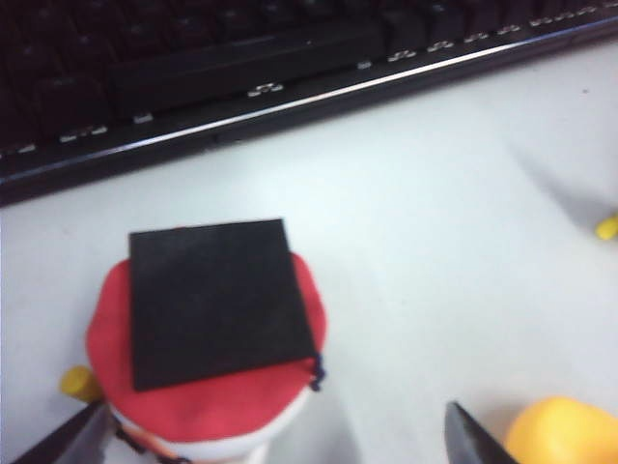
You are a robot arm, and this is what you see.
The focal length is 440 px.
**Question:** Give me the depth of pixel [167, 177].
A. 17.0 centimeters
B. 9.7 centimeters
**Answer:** A

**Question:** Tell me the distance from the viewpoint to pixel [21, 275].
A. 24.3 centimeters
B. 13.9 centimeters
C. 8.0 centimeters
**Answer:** B

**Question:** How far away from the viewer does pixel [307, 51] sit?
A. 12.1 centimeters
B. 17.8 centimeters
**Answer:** B

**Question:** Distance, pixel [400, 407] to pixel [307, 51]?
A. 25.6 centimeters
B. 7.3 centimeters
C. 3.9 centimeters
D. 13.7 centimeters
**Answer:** D

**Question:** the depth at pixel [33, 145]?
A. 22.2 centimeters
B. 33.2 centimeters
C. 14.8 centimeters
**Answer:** C

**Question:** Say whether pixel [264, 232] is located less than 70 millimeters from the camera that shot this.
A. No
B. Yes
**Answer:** A

